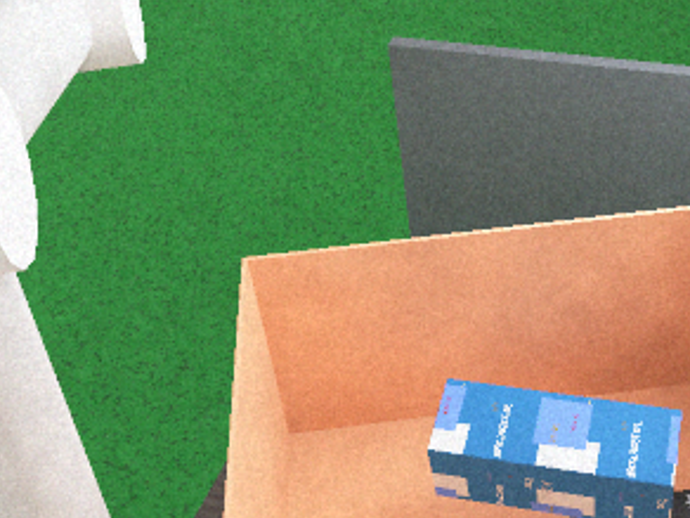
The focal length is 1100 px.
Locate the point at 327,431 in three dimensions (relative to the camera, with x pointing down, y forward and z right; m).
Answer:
(0.162, 1.055, -0.015)

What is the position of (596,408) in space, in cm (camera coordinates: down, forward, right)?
(11.6, 84.7, 19.6)

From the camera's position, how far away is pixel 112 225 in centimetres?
291.0

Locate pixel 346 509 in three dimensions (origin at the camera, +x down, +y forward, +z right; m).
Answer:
(0.220, 0.984, 0.003)

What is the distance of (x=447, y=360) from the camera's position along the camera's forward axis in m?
1.00

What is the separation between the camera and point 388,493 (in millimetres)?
991

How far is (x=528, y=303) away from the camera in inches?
37.84

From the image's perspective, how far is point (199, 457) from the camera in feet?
7.49

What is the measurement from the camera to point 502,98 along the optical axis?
1.31 m

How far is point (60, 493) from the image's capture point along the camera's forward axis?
0.64 meters

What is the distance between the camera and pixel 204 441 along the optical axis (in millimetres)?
2315

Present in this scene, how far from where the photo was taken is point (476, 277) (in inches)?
36.99
